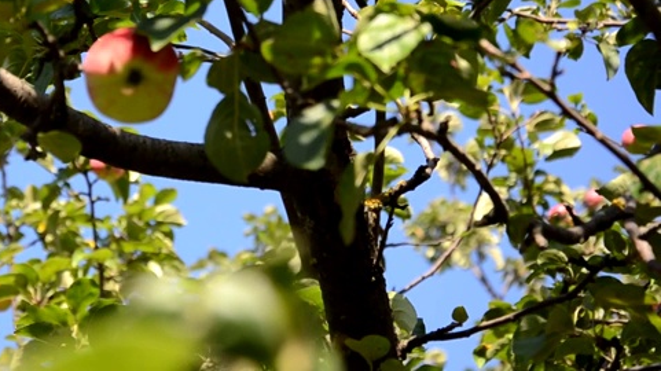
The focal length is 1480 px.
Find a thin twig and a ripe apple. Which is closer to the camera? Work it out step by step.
Thin twig: at (496, 320), depth ≈ 135.6 cm
Ripe apple: at (129, 76), depth ≈ 112.7 cm
Depths: 112.7 < 135.6
Closer to the camera: ripe apple
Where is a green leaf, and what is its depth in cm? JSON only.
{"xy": [237, 138], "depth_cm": 108.6}
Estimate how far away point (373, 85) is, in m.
1.039
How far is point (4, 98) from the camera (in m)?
1.180
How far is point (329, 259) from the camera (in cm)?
133.0
